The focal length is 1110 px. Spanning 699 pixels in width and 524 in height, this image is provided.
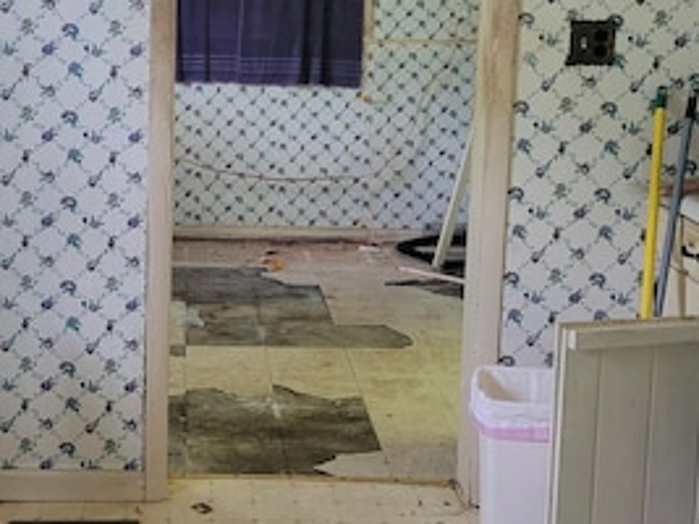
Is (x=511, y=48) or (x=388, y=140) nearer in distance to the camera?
(x=511, y=48)

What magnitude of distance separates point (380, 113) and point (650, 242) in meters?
3.17

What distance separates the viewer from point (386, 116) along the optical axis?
231 inches

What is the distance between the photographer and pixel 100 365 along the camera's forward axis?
2936mm

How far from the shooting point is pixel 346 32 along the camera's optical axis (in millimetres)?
5736

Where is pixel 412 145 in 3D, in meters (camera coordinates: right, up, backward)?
(0.33, 0.62, -5.93)

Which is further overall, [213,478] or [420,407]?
[420,407]

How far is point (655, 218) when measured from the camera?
284 cm

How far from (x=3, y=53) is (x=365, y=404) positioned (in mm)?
1723

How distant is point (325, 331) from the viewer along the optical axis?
450 cm

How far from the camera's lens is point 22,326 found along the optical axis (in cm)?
289

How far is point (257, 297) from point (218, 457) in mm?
1628

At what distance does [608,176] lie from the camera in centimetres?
295

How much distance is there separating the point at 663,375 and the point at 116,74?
4.75ft

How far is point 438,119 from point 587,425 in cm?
365

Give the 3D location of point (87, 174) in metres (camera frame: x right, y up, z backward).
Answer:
(-0.67, 0.22, -2.80)

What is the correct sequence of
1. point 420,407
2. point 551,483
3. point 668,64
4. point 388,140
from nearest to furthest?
1. point 551,483
2. point 668,64
3. point 420,407
4. point 388,140

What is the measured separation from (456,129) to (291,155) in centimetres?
88

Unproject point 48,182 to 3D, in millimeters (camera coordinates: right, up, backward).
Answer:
(-775, 202, -2795)

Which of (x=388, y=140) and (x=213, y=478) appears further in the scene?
(x=388, y=140)

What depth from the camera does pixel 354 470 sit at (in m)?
3.30

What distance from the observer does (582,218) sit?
297 centimetres

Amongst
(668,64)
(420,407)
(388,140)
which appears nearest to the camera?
(668,64)
